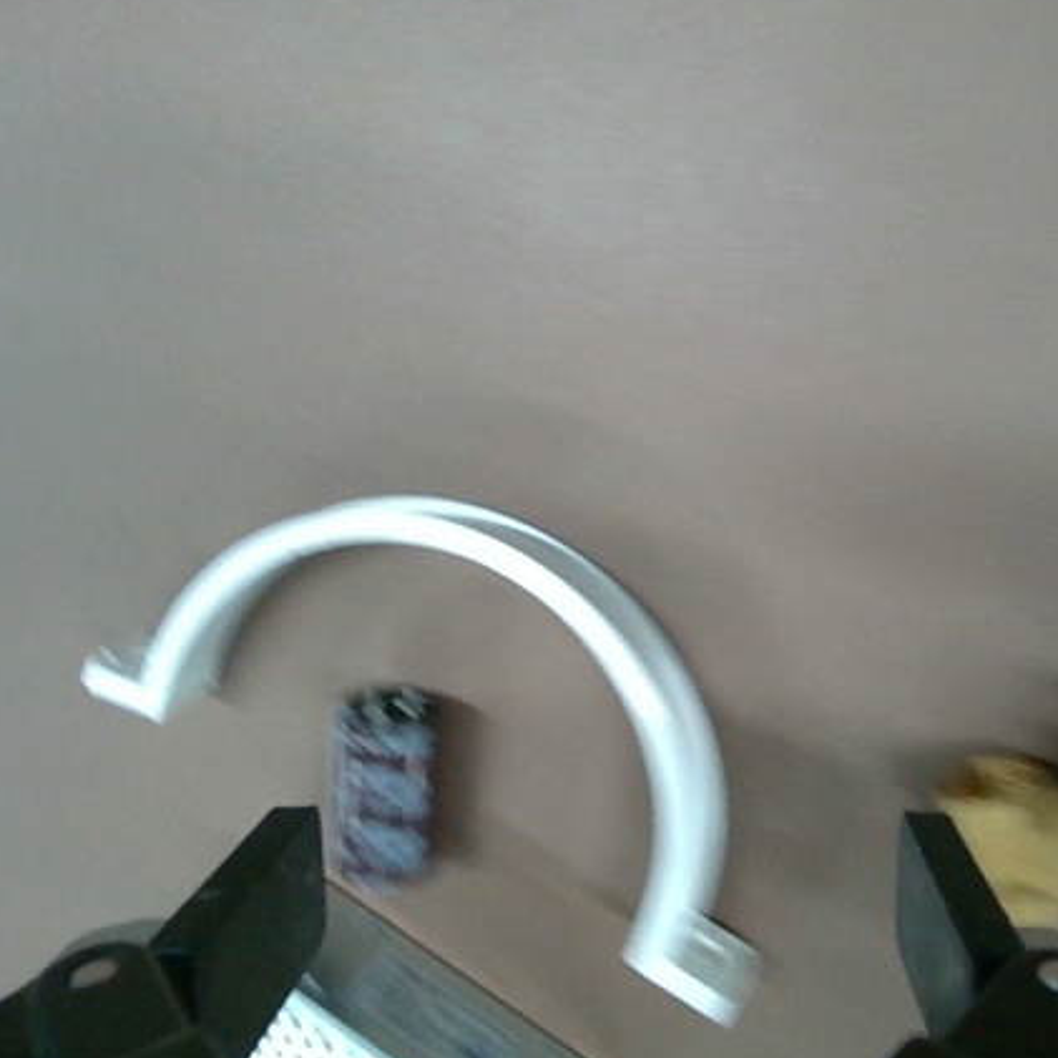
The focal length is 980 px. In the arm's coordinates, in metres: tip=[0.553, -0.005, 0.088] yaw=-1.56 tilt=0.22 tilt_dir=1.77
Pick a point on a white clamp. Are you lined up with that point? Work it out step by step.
White clamp: at (614, 662)
Where the gripper would land: (706, 693)
Offset right in the picture ≈ -0.019 m
Offset up in the picture ≈ 0.014 m
Picture right, in the arm's axes = (cos(yaw), sin(yaw)) = (cos(-1.56), sin(-1.56)) = (0.011, -1.000)
Picture up, in the arm's axes = (-sin(yaw), cos(yaw)) = (1.000, 0.011)
Move = offset right · picture right + offset up · picture up = -0.019 · (0.011, -1.000) + 0.014 · (1.000, 0.011) = (0.014, 0.019) m
Target = tip + move = (0.553, -0.005) + (0.014, 0.019) = (0.567, 0.014) m
Distance to move = √(0.014² + 0.019²) = 0.024 m
Lined up (within 0.02 m)? 0.024 ≥ 0.02, so no
